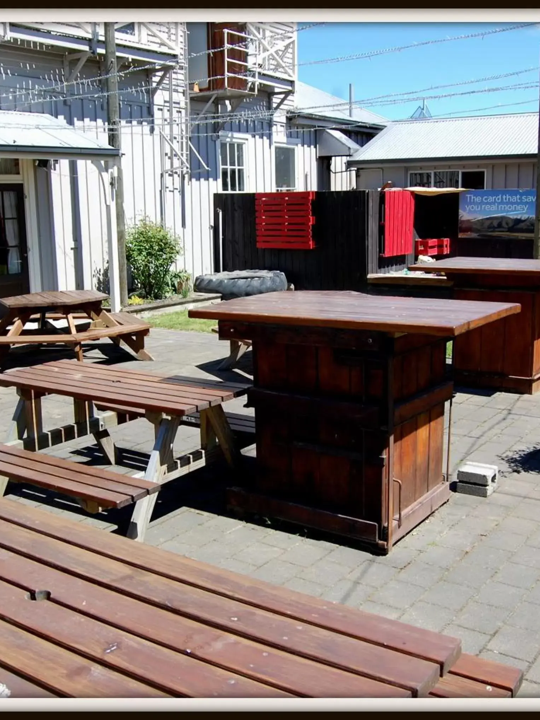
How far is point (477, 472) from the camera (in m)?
5.688
